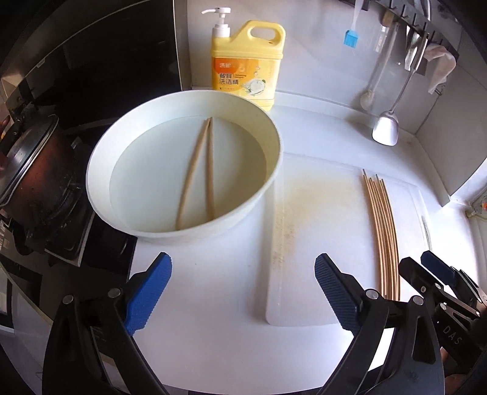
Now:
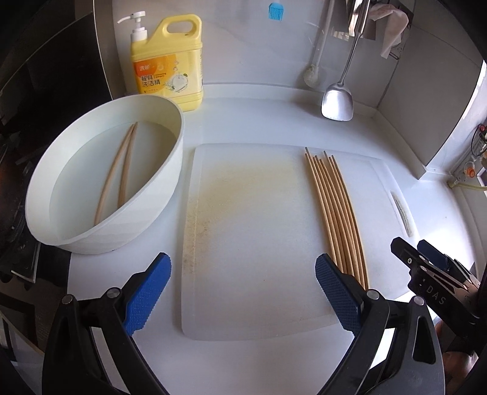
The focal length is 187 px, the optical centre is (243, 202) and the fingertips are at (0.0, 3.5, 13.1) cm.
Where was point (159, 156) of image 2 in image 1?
[246, 160]
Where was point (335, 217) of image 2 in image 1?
[384, 233]
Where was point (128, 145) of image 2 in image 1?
[207, 140]
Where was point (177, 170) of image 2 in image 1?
[272, 178]
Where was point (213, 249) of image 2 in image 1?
[297, 249]
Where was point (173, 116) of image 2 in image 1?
[257, 121]
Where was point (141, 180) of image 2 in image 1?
[230, 180]
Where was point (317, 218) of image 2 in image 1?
[371, 231]
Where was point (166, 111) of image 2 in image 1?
[249, 114]
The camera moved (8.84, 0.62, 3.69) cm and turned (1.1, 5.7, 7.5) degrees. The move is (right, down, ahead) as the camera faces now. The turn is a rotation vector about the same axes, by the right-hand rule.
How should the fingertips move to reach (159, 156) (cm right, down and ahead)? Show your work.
Match in image 1: (246, 160)
Lens distortion: too large to triangulate
Depth by eye ≈ 25.3 cm
Right of the camera ≈ -12.5 cm
Down from the camera ≈ -6.9 cm
Offset = (right, down, depth) - fingertips = (-12.5, -6.9, 25.3) - (0.0, 3.5, 13.1) = (-12.5, -10.4, 12.2) cm
Is that point where the fingertips would close? no
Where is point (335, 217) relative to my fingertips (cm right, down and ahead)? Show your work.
Match in image 1: (384, 233)
Lens distortion: too large to triangulate
Depth by eye ≈ 22.8 cm
Right of the camera ≈ 12.3 cm
Down from the camera ≈ 1.9 cm
Offset = (right, down, depth) - fingertips = (12.3, 1.9, 22.8) - (0.0, 3.5, 13.1) = (12.3, -1.6, 9.7) cm
Is that point where the fingertips would close? no
